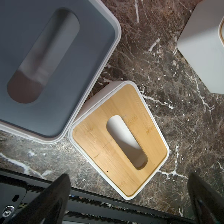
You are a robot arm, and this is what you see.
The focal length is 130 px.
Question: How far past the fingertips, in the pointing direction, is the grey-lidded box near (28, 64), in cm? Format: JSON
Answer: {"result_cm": 8.7}

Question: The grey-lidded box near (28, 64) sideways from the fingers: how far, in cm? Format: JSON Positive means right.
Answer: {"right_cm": -11.2}

